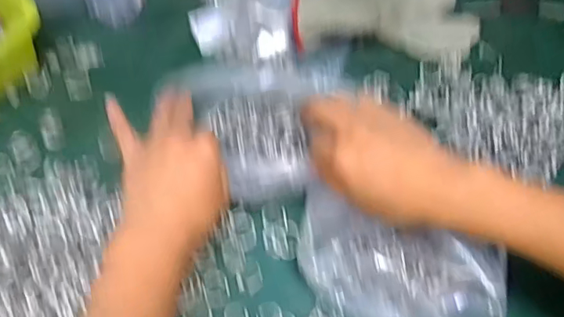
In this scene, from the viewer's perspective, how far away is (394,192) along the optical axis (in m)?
0.351

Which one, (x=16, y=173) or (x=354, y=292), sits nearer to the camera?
(x=354, y=292)

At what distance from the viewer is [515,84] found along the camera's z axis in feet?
1.701

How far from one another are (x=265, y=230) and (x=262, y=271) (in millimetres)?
38

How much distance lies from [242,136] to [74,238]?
163 mm

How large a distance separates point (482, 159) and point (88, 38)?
435 millimetres

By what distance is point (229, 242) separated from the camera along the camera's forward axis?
453 mm

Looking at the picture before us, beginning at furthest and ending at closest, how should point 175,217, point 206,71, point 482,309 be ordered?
point 206,71 > point 482,309 > point 175,217

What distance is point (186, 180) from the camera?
351 mm

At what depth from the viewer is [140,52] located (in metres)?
0.599

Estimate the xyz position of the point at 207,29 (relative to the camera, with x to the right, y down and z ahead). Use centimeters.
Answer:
(-8.2, -13.9, 59.5)

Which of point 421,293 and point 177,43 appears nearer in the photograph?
point 421,293

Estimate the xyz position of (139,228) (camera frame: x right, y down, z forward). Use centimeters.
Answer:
(-8.9, 4.4, 32.4)

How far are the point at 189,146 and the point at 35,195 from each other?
17.6cm

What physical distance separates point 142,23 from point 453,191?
16.71 inches

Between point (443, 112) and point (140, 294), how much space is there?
349mm

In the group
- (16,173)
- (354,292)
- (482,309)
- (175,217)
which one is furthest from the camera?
(16,173)

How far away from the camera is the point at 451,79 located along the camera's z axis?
53.4cm

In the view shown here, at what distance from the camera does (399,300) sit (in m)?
0.404

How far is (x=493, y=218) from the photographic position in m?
0.334

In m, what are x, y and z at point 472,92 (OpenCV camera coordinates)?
(0.187, -0.063, 0.523)

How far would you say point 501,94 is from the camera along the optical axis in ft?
1.685

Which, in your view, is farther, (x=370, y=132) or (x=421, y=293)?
(x=421, y=293)
